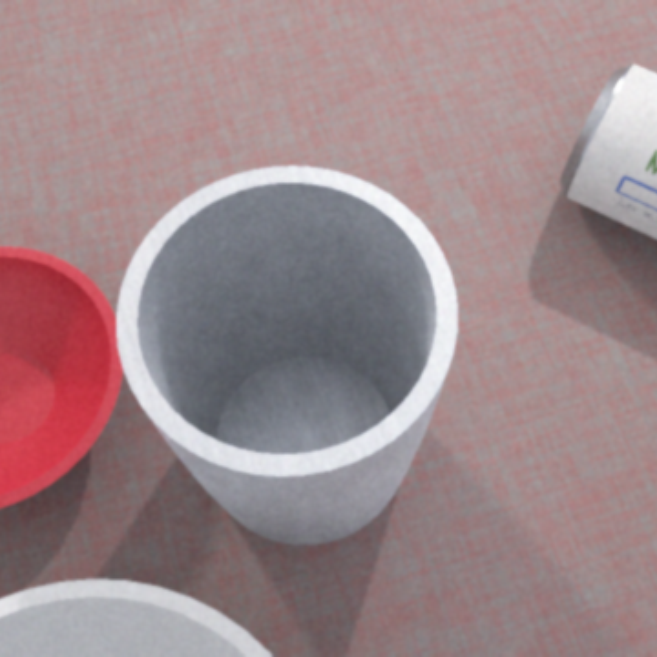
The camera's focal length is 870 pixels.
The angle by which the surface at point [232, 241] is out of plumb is 1 degree.
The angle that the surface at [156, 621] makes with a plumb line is 18 degrees.
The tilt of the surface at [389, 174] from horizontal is 0 degrees.
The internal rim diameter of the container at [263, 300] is 2.8 in.
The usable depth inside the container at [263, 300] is 4.2 in.
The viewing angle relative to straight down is 24 degrees.
